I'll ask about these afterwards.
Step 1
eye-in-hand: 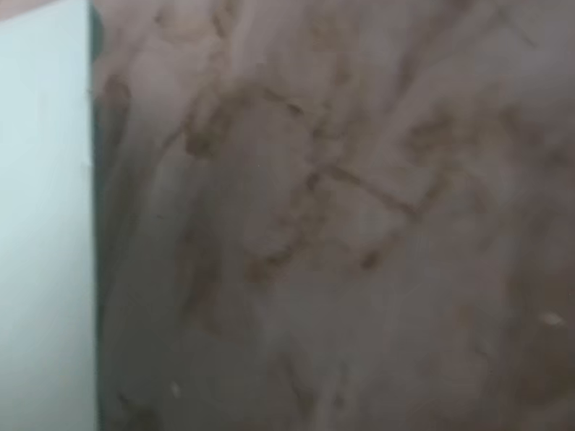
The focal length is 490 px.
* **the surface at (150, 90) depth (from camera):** 5.2 in
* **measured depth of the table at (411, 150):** 4.2 in
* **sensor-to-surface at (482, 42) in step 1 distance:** 4.1 in
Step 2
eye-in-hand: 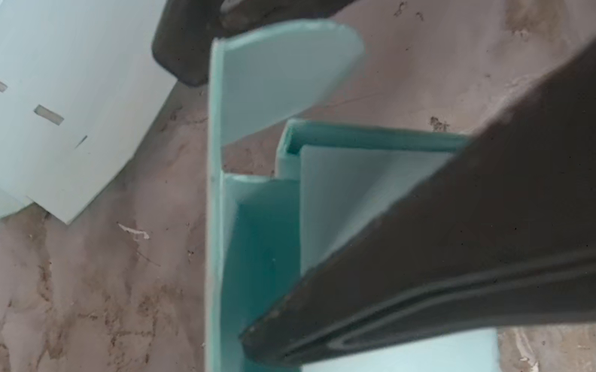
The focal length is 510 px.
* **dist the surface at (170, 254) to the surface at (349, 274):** 7.3 in
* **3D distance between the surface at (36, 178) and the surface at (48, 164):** 0.4 in
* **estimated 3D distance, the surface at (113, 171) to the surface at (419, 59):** 5.8 in
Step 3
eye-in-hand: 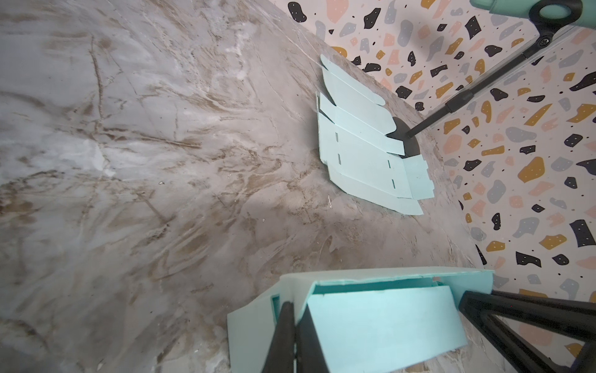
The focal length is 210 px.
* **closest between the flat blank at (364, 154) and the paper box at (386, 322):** the paper box
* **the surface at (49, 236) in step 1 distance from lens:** 3.4 in
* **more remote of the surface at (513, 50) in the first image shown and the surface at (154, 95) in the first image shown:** the surface at (154, 95) in the first image shown
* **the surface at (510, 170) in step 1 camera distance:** 3.9 in
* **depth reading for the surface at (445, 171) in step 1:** 4.1 in
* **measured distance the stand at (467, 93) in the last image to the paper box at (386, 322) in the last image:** 18.6 in
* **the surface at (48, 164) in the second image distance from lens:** 10.0 in
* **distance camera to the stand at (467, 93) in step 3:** 15.9 in
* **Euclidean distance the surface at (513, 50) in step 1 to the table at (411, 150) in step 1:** 0.8 in
